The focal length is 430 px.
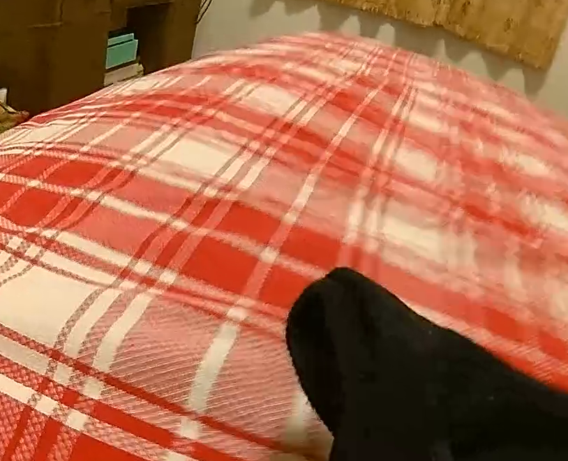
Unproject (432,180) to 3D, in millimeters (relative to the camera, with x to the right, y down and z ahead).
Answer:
(136, -51, 389)

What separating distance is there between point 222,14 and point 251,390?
2463mm

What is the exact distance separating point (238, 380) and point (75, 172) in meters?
0.182

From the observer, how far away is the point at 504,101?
952 millimetres

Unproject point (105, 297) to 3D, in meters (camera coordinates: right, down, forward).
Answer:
(-0.076, 0.024, 0.170)

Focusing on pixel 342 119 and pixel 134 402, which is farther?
pixel 342 119

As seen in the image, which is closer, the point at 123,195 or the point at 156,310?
the point at 156,310

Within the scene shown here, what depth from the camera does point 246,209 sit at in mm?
254

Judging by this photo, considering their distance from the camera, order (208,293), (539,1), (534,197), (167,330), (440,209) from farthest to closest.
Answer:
(539,1) → (534,197) → (440,209) → (208,293) → (167,330)

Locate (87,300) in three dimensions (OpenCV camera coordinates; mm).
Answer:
(-84, 24, 167)

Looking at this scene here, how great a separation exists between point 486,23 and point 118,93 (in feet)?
6.533

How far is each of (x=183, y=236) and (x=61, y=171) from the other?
0.109 m

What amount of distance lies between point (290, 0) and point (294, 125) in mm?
2054

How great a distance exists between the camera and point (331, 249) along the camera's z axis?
0.802ft

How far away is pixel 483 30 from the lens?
182.1 centimetres

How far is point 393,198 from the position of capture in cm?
32.9

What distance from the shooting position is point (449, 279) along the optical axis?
0.832ft

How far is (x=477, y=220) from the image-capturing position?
0.339 metres

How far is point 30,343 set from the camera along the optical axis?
0.470 ft

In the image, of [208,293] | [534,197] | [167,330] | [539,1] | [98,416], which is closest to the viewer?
[98,416]

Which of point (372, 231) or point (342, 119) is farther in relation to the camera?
point (342, 119)

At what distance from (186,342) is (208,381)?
0.019 meters

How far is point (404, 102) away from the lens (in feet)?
1.991
